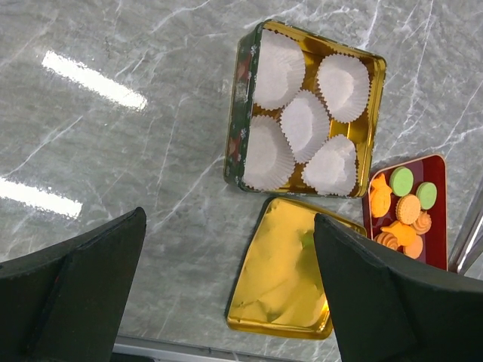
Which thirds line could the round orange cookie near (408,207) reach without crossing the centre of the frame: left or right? right
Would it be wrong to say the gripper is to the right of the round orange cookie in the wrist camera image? yes
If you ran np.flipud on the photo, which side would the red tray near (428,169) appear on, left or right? right
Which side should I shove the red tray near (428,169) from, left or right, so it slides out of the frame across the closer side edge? left
